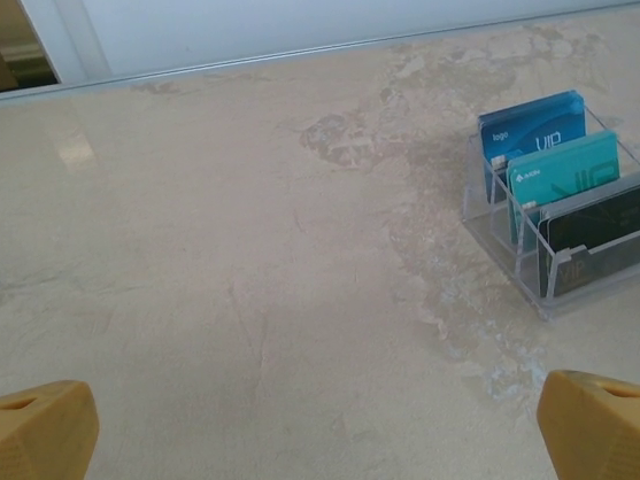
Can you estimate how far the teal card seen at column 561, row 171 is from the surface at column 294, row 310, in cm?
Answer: 20.1 centimeters
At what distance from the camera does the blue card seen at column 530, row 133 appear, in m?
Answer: 0.311 meters
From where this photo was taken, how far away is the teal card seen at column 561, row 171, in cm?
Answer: 30.1 centimeters
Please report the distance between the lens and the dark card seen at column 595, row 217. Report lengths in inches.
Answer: 11.3 inches
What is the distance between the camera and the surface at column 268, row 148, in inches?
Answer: 16.0 inches
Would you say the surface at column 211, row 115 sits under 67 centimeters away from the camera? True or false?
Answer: true
